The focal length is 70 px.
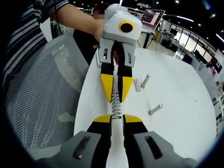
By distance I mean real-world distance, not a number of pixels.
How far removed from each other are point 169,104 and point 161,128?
0.10 meters

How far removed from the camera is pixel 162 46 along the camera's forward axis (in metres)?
3.44

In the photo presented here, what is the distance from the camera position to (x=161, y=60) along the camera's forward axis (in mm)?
438

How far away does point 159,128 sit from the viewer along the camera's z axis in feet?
0.52

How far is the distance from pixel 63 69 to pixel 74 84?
2.53 inches

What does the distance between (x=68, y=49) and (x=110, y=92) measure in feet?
0.69

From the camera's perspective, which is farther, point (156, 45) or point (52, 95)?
point (156, 45)

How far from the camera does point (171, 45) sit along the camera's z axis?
318.2cm

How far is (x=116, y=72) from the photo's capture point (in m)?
0.29

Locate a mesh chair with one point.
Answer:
(45, 87)

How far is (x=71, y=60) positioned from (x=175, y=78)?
514 mm

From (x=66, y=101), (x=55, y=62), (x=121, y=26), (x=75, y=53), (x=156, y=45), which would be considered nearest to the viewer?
(x=121, y=26)

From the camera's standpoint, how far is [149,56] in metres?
0.44

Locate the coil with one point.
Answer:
(116, 105)

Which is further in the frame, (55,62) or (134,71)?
(134,71)

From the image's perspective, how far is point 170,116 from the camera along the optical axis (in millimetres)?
182

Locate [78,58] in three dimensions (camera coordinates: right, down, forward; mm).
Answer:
(-141, -93, 248)

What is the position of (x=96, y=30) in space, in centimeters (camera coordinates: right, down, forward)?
(-5.3, -15.1, 17.0)

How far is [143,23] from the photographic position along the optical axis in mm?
521
